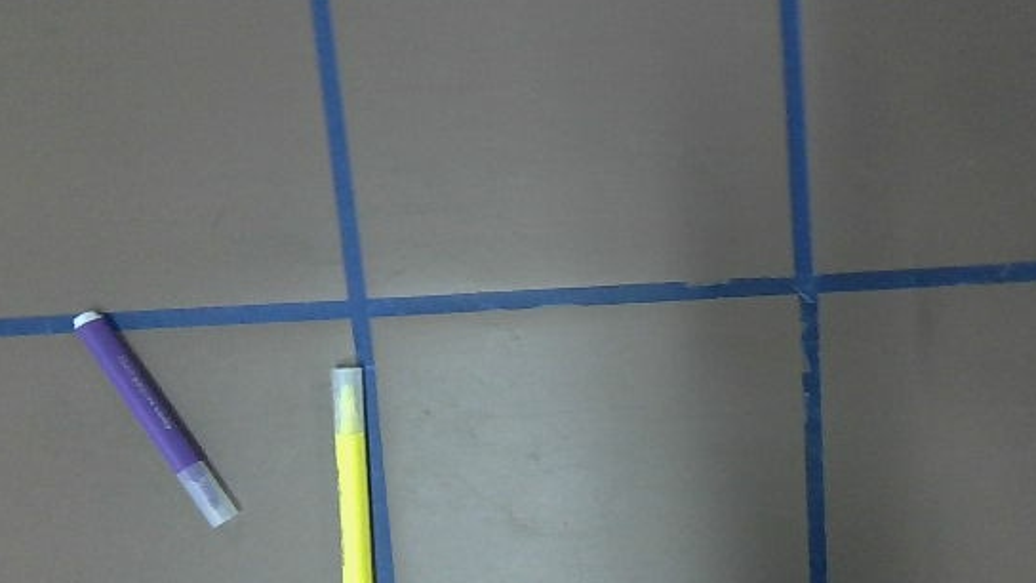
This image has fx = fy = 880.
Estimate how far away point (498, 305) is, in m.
0.474
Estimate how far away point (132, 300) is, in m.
0.477
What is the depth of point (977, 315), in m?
0.470
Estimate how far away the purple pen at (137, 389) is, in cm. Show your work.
True span ≈ 13.4 cm
Edges: (84, 313), (228, 519)
Apparent span = √((228 - 84)² + (519 - 313)²) = 251 px
Distance = focal length · true span / apparent span = 880 · 13.4 / 251 = 47.0 cm
